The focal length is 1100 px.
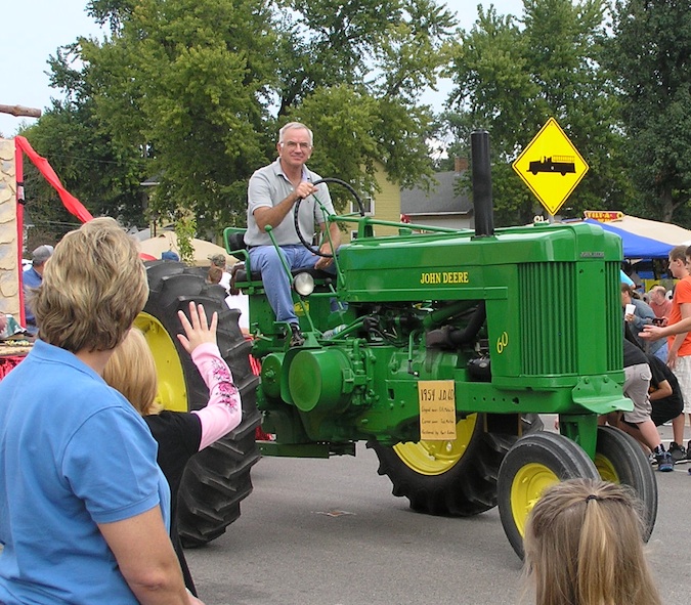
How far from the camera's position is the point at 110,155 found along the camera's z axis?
55.8m

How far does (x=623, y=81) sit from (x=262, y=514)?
122ft

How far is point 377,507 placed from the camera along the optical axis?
25.2 feet

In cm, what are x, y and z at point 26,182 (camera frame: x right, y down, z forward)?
(-1637, -614, 5662)

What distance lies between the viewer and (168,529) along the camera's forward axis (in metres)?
2.47

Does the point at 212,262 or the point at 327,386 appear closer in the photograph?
the point at 327,386

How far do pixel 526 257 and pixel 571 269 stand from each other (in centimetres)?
24

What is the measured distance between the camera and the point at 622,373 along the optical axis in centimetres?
588

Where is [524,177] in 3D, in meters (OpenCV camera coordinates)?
(1.84, -1.28, 11.32)

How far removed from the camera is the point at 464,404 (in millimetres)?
6094

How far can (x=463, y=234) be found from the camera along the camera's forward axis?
6.27m

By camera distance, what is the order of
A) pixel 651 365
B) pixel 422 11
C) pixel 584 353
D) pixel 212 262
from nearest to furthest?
pixel 584 353
pixel 651 365
pixel 212 262
pixel 422 11

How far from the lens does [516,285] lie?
5723mm

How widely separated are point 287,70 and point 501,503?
37127 mm

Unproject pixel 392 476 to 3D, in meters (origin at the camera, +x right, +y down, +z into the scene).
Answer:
(0.32, 1.20, 7.62)

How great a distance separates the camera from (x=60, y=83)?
57906mm

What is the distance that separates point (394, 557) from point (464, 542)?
0.58 meters

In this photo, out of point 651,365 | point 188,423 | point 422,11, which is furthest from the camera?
point 422,11

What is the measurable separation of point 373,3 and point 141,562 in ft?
134

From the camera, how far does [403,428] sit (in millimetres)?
6484

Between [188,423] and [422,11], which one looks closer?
[188,423]

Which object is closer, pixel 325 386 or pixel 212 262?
pixel 325 386

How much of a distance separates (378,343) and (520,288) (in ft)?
4.05
